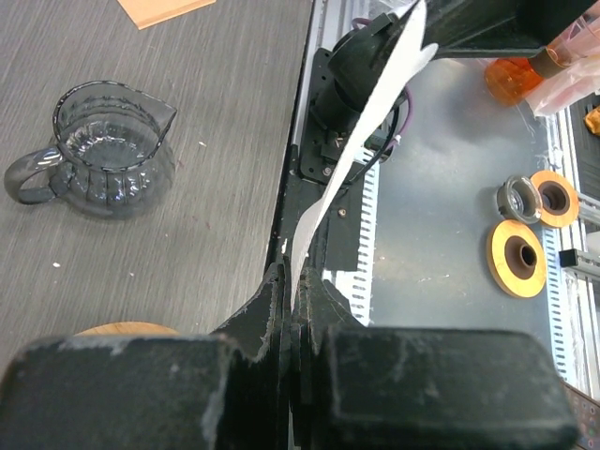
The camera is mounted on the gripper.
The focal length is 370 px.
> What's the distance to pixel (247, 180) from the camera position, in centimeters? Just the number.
41.9
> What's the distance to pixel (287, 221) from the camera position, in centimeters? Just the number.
42.6
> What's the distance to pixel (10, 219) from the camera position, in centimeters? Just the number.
31.6
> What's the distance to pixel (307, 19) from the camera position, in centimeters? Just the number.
52.2
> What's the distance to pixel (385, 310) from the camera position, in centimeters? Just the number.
45.1
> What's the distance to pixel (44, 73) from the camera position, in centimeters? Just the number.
35.6
